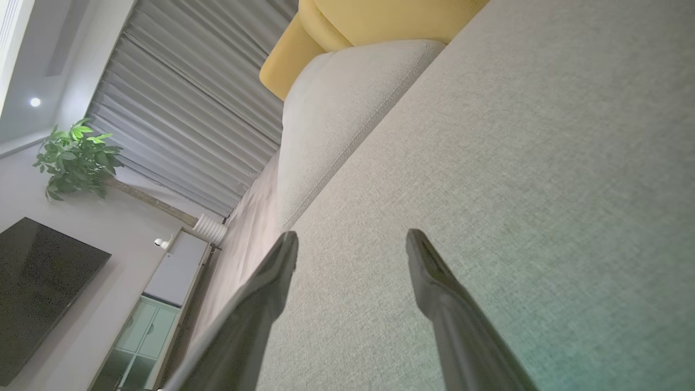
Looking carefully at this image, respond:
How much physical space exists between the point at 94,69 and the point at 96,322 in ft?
8.91

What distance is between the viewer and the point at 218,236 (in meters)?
3.27

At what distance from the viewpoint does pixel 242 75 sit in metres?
3.14

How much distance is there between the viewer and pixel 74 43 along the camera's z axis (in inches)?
102.13

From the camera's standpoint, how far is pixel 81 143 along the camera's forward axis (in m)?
2.58

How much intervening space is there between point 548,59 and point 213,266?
3193mm

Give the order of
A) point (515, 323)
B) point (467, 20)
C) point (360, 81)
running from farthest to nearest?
point (360, 81) > point (467, 20) > point (515, 323)

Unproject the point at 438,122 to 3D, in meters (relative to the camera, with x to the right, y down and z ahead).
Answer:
(0.084, -0.088, 0.247)

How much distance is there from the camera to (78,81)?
9.281 ft

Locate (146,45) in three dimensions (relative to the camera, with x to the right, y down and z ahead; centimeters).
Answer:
(-220.5, -188.9, 282.9)

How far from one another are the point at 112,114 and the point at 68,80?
1.659 ft

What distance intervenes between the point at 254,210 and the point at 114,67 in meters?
2.32

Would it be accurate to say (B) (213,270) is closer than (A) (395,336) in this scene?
No

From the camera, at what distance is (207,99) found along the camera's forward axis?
10.513ft

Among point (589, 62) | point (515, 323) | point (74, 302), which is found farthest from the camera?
point (74, 302)

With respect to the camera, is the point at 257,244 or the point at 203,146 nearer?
the point at 257,244

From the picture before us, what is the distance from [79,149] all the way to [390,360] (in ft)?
11.91

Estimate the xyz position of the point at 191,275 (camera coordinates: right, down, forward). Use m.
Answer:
(-1.489, 0.552, 2.526)

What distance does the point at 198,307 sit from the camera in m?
2.43

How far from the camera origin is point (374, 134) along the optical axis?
0.36m

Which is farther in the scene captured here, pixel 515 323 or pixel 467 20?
pixel 467 20

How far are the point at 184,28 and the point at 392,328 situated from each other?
3.84 m

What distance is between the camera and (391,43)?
2.131 ft
